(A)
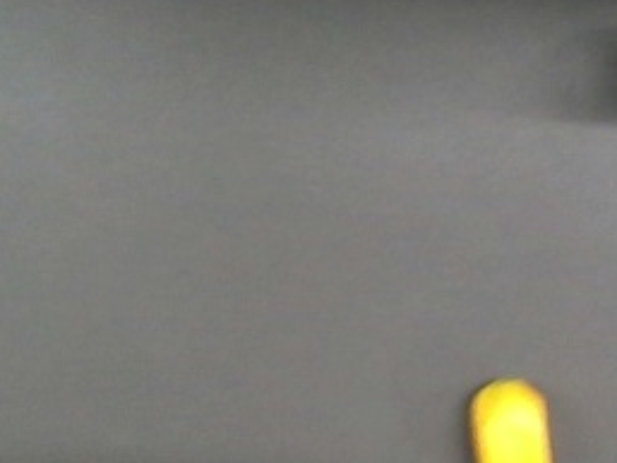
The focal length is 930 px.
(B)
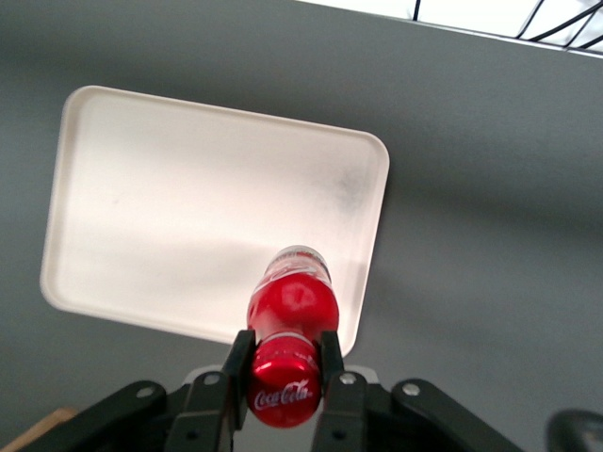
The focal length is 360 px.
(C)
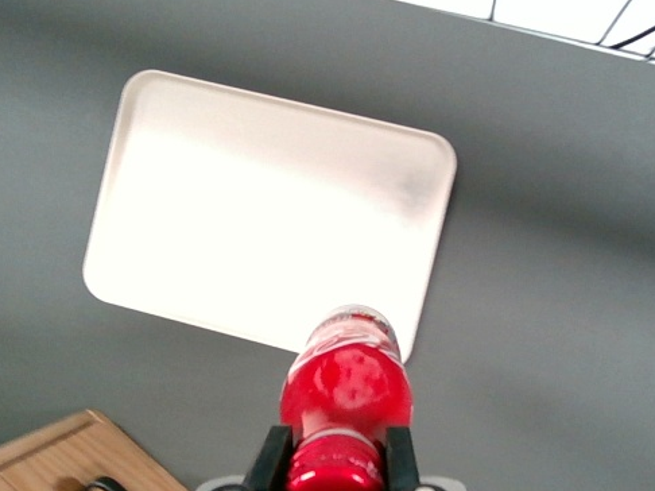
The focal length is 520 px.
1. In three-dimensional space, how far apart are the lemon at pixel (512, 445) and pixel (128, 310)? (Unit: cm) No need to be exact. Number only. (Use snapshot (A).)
25
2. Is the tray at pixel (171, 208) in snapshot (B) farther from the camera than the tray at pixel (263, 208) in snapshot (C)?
no
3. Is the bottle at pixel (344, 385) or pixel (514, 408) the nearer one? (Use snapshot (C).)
bottle at pixel (344, 385)
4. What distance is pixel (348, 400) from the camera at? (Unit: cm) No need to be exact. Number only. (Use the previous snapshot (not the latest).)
10
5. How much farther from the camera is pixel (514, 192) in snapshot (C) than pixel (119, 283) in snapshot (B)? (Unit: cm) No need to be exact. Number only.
12
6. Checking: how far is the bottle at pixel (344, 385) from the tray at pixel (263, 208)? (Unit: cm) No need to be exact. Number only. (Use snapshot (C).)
45
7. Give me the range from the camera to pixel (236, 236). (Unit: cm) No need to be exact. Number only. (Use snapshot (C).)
59
